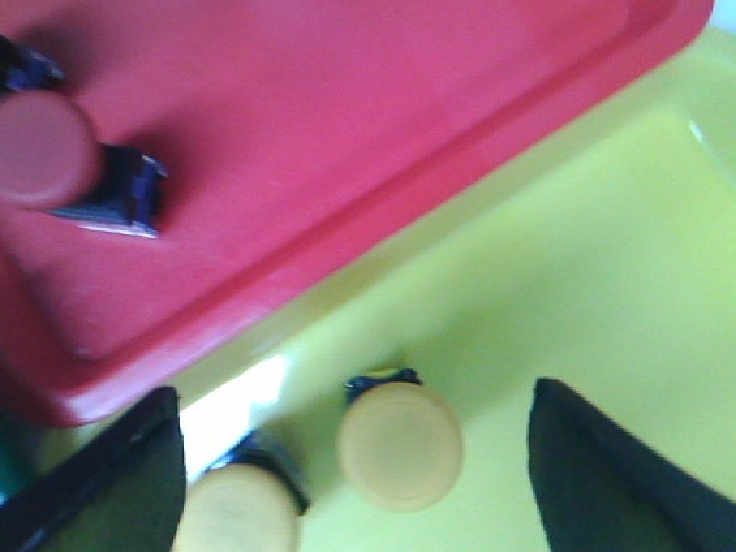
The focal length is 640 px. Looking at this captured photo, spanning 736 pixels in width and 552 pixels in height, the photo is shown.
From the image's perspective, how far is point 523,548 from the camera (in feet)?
0.87

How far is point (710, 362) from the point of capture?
0.895ft

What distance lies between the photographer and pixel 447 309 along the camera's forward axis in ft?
0.90

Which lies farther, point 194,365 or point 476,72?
point 476,72

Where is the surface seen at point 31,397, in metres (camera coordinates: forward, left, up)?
(0.233, 0.122, -0.044)

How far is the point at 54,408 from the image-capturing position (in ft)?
0.77

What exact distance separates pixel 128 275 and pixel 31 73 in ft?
0.29

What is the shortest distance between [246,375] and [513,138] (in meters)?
0.14

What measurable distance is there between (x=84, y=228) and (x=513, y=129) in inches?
7.16

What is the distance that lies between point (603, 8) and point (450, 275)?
0.445 ft

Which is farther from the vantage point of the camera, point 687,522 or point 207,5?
point 207,5

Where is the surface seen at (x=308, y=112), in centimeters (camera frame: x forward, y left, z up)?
(27.8, 2.6, 7.2)

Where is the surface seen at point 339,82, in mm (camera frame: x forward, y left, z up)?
(279, 13, 85)

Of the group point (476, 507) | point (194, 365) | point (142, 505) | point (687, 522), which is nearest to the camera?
point (687, 522)

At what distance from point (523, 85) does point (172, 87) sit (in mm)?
153

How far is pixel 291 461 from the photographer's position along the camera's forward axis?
0.26 meters

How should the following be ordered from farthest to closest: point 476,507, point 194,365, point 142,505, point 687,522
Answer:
point 476,507 → point 194,365 → point 142,505 → point 687,522

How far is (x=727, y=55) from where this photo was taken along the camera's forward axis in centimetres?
25.3

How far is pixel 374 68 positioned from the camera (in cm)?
27.9

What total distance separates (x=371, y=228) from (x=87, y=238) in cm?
12.4

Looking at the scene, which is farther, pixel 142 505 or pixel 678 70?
pixel 678 70

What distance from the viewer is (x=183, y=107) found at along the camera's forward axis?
27.7 centimetres

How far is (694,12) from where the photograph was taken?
0.814 feet
